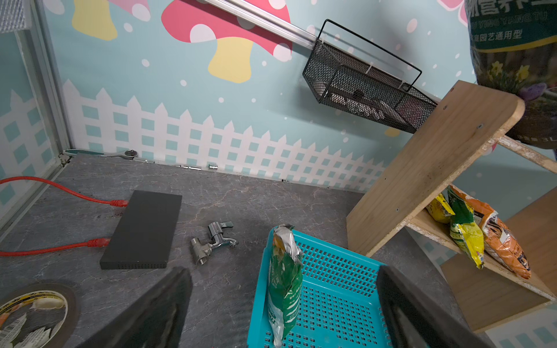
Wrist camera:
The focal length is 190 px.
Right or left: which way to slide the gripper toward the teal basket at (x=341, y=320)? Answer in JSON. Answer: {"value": "right"}
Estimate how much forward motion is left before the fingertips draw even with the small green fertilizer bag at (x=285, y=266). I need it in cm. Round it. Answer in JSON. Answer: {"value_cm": 14}
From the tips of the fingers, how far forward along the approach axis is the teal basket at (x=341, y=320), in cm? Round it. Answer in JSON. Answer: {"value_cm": 17}
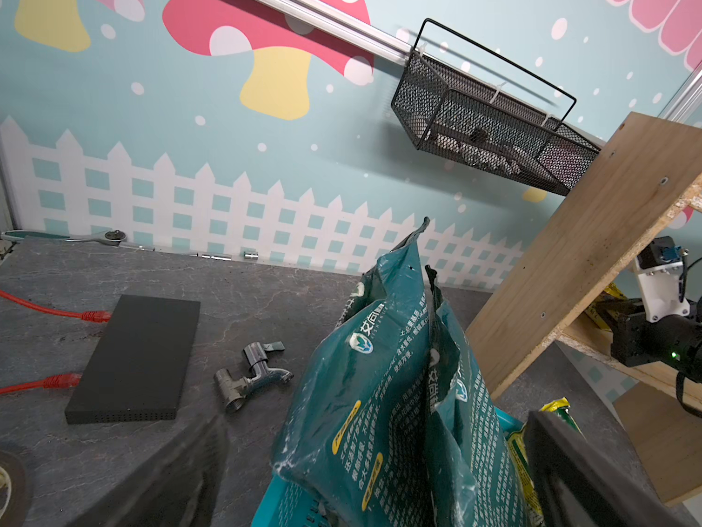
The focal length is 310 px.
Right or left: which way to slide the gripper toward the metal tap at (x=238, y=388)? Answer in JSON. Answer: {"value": "left"}
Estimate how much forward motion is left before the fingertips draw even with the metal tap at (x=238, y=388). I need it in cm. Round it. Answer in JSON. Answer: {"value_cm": 23}
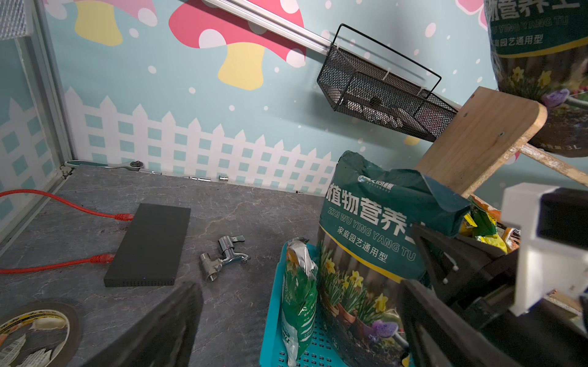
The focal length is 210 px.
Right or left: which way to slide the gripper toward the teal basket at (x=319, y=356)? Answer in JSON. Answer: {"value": "right"}
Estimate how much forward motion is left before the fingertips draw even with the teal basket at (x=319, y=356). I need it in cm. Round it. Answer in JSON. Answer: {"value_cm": 13}
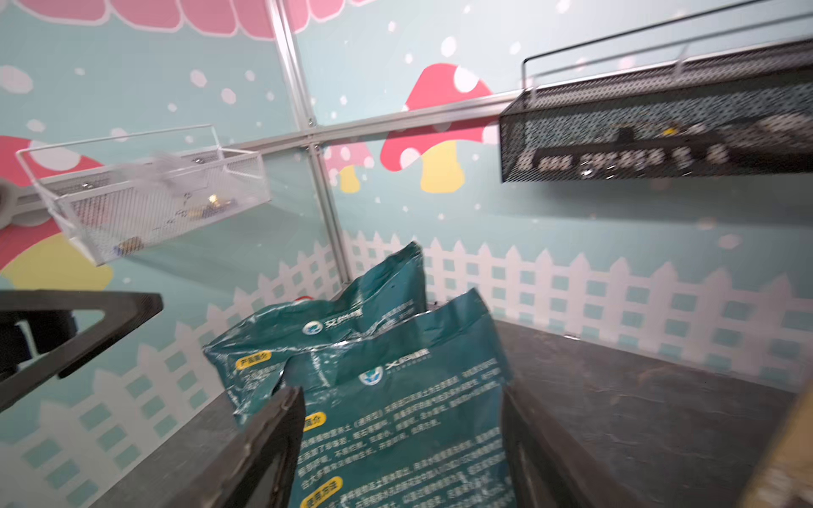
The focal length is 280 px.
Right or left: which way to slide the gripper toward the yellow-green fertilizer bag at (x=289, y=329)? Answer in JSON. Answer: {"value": "left"}
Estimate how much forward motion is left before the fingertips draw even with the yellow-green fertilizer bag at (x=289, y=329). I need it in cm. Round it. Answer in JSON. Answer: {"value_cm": 16}
